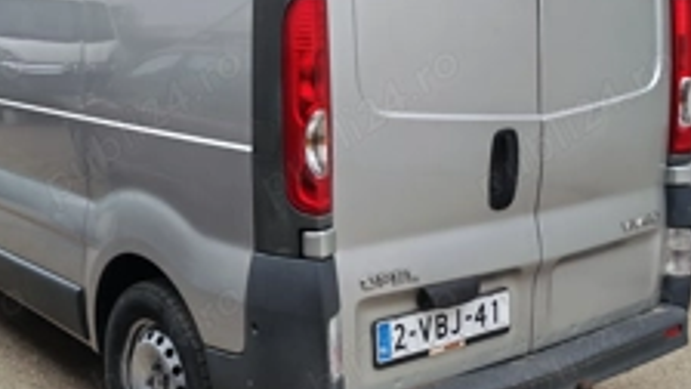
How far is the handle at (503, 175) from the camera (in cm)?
280.9
